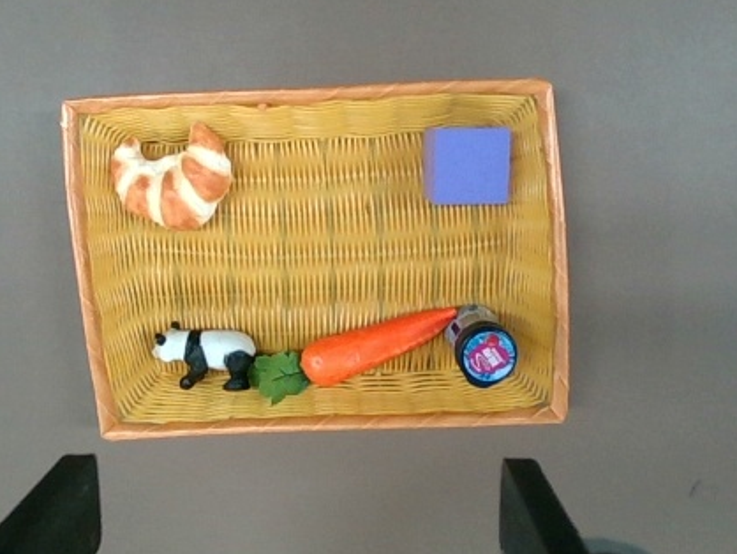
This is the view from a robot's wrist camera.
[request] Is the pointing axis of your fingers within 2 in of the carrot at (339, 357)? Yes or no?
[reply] No.
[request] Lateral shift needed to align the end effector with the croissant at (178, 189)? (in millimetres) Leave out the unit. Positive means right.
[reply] -124
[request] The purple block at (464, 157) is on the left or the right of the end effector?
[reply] right
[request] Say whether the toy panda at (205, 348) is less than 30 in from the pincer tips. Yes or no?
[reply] Yes.
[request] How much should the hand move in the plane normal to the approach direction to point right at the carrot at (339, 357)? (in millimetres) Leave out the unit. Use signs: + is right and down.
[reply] (7, 75)
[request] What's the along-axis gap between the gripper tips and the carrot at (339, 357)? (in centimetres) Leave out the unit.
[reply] 42.0
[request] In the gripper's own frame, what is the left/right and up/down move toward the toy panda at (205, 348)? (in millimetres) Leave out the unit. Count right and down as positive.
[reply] (-109, 69)
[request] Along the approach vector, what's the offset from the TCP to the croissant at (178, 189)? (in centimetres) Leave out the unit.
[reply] 40.4
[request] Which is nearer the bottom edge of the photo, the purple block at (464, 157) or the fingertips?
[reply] The fingertips.
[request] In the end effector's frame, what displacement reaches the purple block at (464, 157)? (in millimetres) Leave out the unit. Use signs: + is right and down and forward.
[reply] (106, -94, 385)
